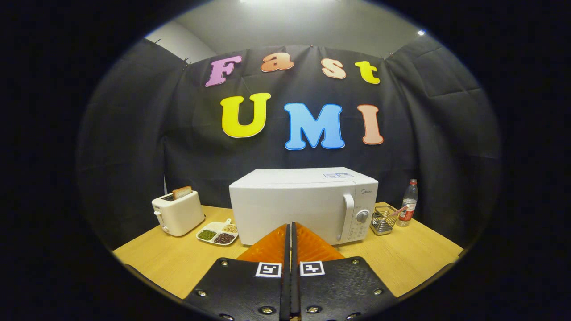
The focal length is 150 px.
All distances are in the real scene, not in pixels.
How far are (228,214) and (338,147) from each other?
71.7 cm

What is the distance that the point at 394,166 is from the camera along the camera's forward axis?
774mm

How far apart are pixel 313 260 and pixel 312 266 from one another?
0.57 inches

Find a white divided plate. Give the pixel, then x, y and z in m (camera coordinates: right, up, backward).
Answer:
[218, 232], at (-0.258, -0.281, -0.437)

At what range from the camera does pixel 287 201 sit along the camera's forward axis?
13.56 inches

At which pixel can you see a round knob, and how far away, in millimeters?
(362,216), 342 millimeters

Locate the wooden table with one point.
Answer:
[169,263]

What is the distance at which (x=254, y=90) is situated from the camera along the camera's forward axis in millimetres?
767

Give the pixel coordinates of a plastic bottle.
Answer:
[409, 203]

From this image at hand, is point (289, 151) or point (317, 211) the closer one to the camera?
point (317, 211)

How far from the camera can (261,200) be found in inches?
13.56

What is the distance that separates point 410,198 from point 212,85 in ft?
4.193

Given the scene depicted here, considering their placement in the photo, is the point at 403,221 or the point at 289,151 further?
the point at 289,151

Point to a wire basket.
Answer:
(383, 220)

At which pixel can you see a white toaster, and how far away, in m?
(178,212), 0.376 m

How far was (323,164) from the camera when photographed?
806 millimetres

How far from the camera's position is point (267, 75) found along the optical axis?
0.763m

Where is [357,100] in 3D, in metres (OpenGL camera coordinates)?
(0.437, 0.479, -0.774)

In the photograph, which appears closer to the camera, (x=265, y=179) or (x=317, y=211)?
(x=317, y=211)

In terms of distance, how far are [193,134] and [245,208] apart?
699 mm

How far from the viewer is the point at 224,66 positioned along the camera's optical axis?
2.428ft

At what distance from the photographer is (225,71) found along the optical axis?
2.442 ft

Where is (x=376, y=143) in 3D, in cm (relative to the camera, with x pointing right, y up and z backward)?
(54.8, 16.1, -79.0)
